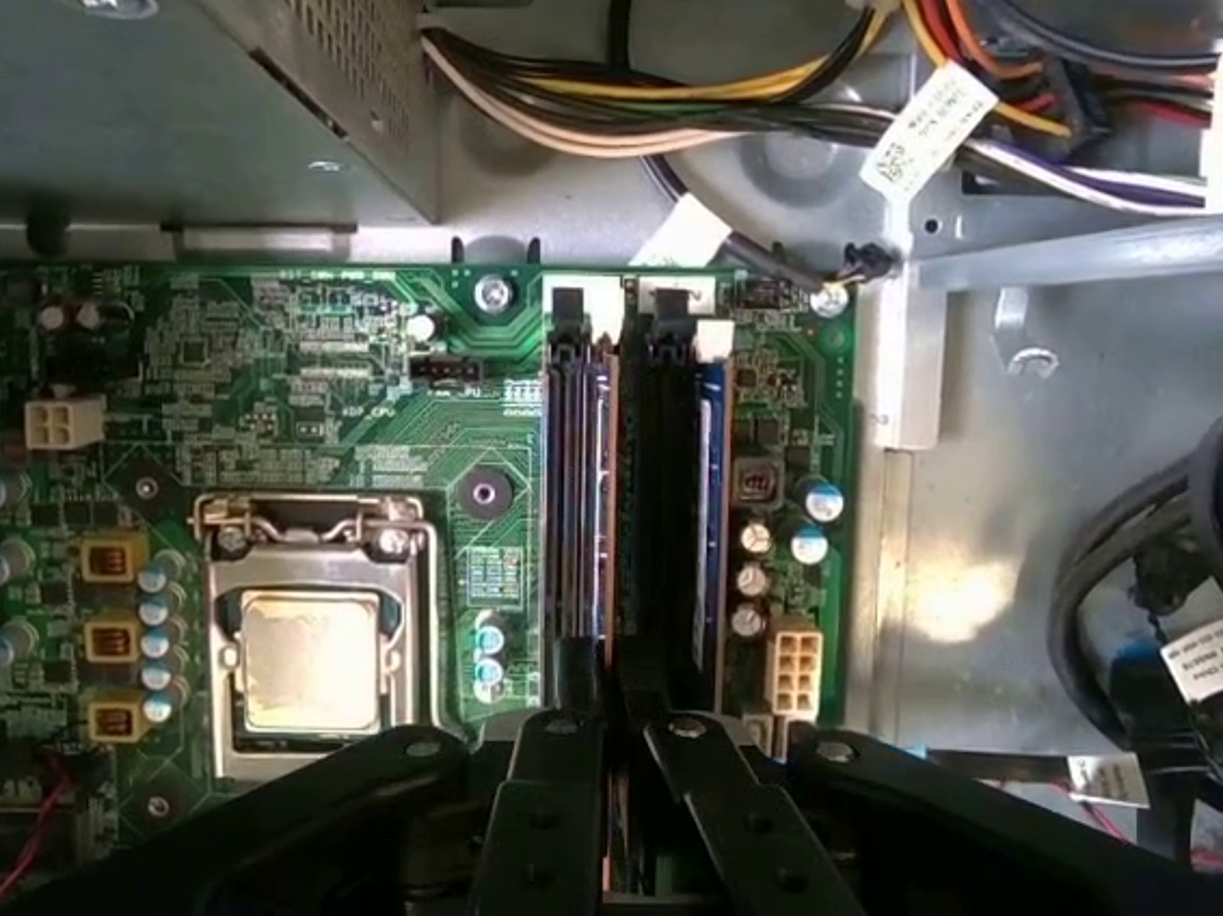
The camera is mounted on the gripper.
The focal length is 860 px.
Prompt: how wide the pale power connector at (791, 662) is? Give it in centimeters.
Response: 1.2 centimeters

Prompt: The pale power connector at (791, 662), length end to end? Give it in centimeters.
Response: 2.0 centimeters

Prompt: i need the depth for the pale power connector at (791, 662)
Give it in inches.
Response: 7.2 inches

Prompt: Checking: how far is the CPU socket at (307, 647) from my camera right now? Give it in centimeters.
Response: 18.8 centimeters

